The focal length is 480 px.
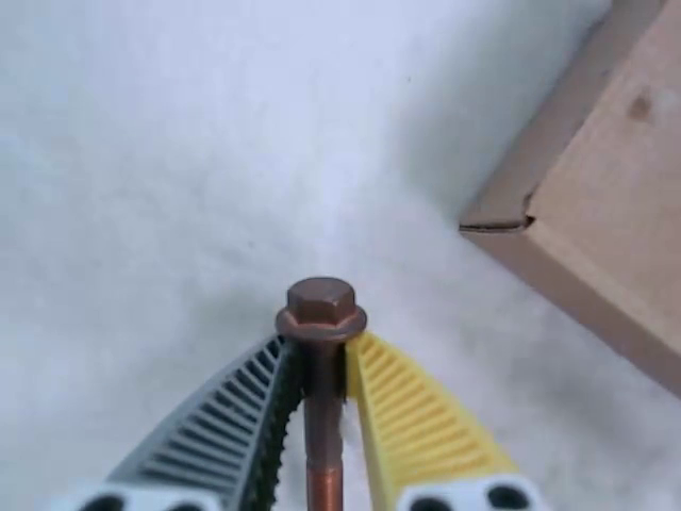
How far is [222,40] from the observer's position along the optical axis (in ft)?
0.422

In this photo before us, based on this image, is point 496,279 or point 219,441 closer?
point 219,441

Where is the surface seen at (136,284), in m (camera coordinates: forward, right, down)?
(0.130, -0.052, 0.009)

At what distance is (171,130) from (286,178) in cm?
3.2

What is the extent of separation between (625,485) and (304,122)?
0.160 m

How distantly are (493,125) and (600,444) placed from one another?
111mm

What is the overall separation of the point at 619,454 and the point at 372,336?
108 millimetres

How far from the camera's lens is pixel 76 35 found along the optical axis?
0.122 metres

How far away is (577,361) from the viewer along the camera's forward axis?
156 millimetres

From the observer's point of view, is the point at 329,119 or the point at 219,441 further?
the point at 329,119

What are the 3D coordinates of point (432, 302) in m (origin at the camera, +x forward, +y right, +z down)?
(0.147, 0.031, 0.016)

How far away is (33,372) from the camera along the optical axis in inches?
5.11

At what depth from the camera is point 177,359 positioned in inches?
5.26

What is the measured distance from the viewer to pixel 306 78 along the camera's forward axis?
0.437 feet

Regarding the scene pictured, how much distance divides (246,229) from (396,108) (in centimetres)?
5.5

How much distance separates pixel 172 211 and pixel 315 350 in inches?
2.12

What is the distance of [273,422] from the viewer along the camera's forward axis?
96 millimetres

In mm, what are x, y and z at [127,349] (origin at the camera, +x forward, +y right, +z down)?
(131, -55, 27)

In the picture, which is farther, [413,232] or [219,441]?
[413,232]

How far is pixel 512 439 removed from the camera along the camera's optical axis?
154 millimetres

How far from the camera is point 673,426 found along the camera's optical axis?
165mm
